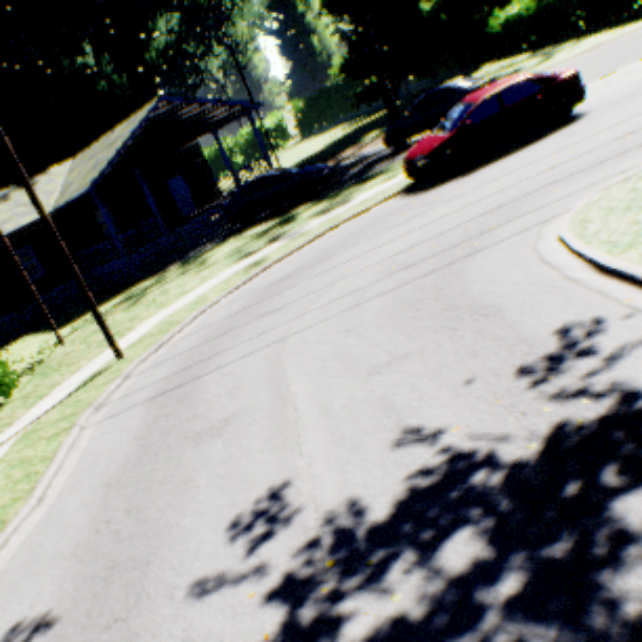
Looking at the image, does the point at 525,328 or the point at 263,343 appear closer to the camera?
the point at 525,328

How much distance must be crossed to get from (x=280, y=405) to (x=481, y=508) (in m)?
4.27

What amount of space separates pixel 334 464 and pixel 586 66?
26944 millimetres

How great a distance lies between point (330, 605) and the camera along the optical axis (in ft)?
17.5

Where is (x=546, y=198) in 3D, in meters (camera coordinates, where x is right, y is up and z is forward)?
(4.11, 2.23, 14.13)

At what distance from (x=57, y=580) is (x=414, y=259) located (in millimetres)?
9265

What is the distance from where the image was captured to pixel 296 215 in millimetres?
26958

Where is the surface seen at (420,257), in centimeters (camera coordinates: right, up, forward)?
(181, 117, 1393)

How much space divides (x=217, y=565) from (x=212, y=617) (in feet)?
2.56

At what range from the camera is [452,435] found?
7.20 metres

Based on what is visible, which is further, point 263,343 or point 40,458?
point 263,343

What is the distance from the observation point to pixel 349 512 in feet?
21.3

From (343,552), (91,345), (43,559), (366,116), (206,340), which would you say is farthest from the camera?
(366,116)

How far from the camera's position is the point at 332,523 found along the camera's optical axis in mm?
6427

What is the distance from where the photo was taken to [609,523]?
17.2 feet

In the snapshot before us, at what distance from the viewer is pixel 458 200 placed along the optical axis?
17.2m

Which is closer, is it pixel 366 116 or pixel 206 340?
pixel 206 340

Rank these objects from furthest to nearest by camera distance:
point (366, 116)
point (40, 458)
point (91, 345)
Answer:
1. point (366, 116)
2. point (91, 345)
3. point (40, 458)

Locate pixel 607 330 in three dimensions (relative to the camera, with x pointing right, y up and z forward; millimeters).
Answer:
(3050, -167, 8150)

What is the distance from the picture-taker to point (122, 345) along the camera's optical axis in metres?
17.8

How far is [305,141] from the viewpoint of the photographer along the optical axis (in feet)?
249

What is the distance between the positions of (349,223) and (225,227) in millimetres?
12925

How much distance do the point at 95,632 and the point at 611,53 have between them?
99.5 feet
